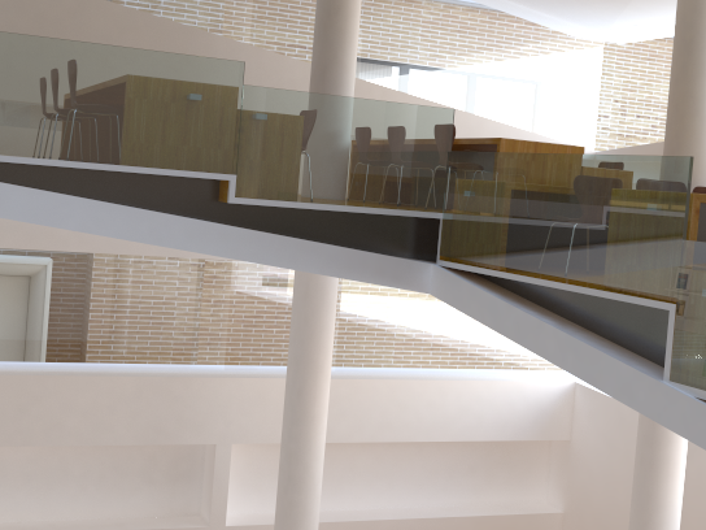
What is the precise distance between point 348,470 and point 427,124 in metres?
6.43

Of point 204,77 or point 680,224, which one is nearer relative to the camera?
point 680,224

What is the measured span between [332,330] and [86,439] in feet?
9.96

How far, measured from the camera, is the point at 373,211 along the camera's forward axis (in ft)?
27.0

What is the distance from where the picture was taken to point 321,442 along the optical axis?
1110 centimetres

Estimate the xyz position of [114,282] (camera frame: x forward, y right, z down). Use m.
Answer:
(12.33, -2.53, 0.18)

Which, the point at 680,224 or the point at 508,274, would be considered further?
the point at 508,274

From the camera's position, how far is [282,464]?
11.1 meters

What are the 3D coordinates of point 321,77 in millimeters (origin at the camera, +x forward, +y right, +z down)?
(10798, -299, -1765)

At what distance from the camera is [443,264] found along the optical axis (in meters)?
8.40

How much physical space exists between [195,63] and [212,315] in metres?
5.44

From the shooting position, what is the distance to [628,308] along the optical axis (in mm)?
6876

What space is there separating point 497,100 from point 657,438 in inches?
213

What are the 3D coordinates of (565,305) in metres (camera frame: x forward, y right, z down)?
(7.44, 1.38, 0.27)

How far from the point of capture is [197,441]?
12.6m

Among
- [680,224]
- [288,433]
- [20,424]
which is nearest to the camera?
[680,224]

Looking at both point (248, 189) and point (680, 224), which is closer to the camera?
point (680, 224)

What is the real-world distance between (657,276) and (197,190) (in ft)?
10.8

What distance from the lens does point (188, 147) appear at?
7.71 m

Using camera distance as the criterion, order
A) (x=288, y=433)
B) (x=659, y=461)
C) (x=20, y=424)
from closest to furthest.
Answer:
(x=659, y=461) < (x=288, y=433) < (x=20, y=424)

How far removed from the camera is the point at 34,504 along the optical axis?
1243cm

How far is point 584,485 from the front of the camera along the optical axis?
45.8ft

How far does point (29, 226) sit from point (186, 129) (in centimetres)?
460
